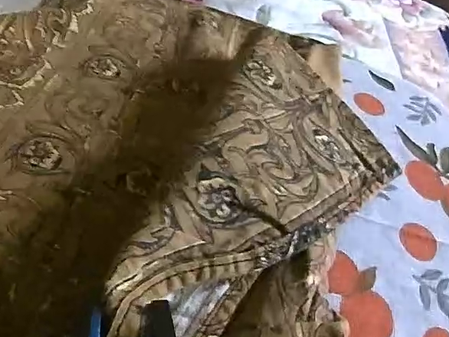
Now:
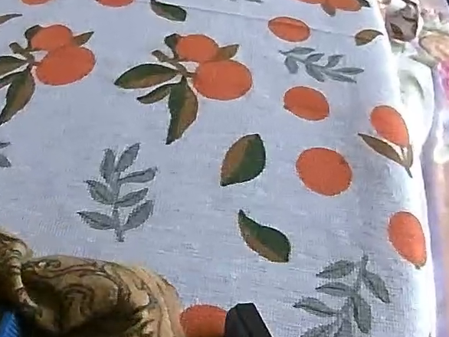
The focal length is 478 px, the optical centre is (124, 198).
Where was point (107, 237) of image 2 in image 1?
out of view
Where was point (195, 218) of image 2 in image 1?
out of view
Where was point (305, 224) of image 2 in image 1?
out of view
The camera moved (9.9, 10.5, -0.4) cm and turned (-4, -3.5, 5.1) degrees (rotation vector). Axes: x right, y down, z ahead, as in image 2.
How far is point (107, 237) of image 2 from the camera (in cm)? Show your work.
In image 1: out of view, so can't triangulate
Depth ≈ 14.5 cm
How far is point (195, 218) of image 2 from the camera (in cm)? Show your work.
In image 1: out of view, so can't triangulate
Depth ≈ 14.8 cm
